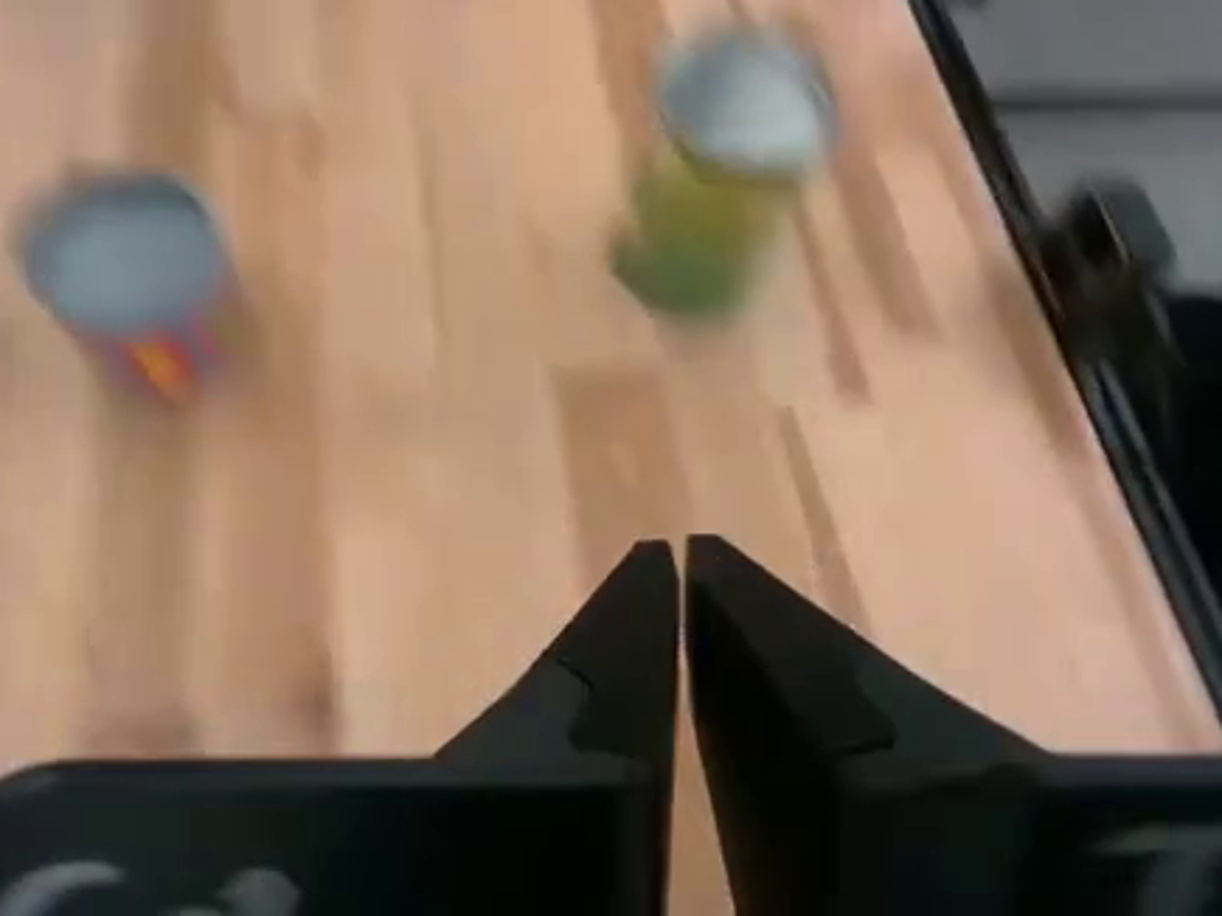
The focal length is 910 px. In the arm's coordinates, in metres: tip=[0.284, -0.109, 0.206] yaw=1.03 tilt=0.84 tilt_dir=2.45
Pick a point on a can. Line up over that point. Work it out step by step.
Can: at (125, 257)
Spot straight below the gripper: (524, 772)
Gap right in the image ≈ -0.141 m
Gap up in the image ≈ 0.149 m
Image right, in the arm's axes = (cos(yaw), sin(yaw)) = (cos(1.03), sin(1.03)) = (0.515, 0.857)
Image up, in the arm's axes = (-sin(yaw), cos(yaw)) = (-0.857, 0.515)
Move = gap right × image right + gap up × image up = -0.141 × (0.515, 0.857) + 0.149 × (-0.857, 0.515) = (-0.200, -0.044) m
New position = tip + move = (0.284, -0.109) + (-0.200, -0.044) = (0.084, -0.153) m
Distance to move = √((-0.200)² + (-0.044)²) = 0.205 m
Already lined up (within 0.02 m)? 0.205 ≥ 0.02, so no
